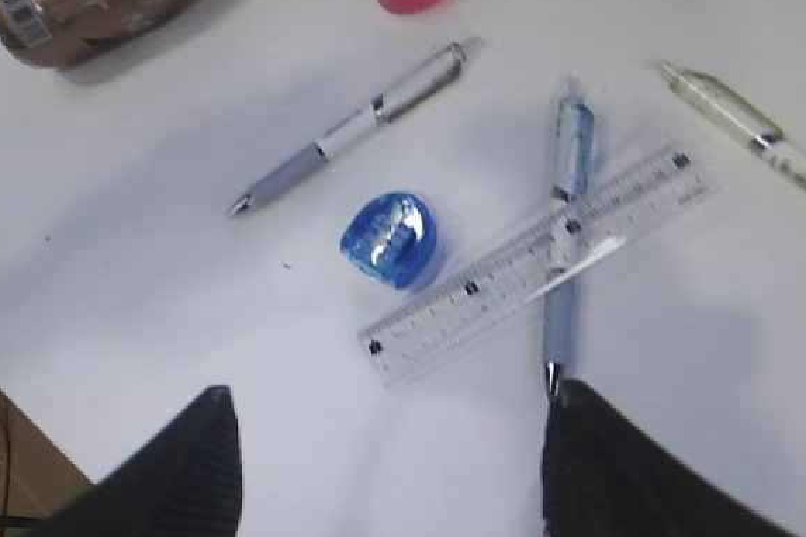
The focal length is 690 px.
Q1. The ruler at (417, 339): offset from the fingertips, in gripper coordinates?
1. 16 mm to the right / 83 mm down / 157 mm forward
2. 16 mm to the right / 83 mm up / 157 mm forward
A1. 1. 16 mm to the right / 83 mm down / 157 mm forward

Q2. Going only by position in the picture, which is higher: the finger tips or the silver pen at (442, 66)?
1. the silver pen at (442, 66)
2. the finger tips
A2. 1. the silver pen at (442, 66)

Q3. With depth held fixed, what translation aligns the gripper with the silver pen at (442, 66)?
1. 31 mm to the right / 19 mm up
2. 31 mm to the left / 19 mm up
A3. 1. 31 mm to the right / 19 mm up

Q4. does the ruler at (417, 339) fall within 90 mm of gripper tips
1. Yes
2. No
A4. 2. No

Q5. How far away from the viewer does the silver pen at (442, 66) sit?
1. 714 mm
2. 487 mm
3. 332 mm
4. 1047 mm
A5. 3. 332 mm

